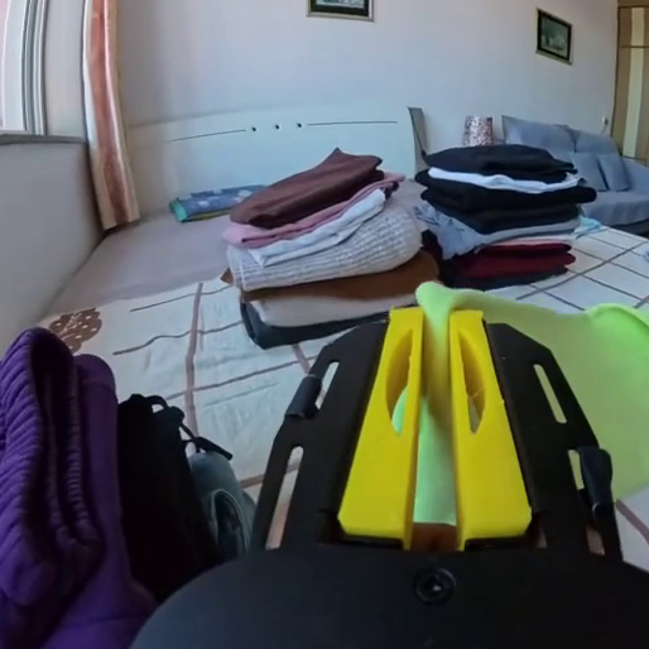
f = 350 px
Depth to the spot at pixel (328, 3), please.
A: 331 cm B: 208 cm
B
Depth to the spot at pixel (469, 46), please.
A: 138 cm B: 248 cm C: 447 cm
B
Depth to the spot at pixel (272, 215), please.
A: 120 cm B: 62 cm
B
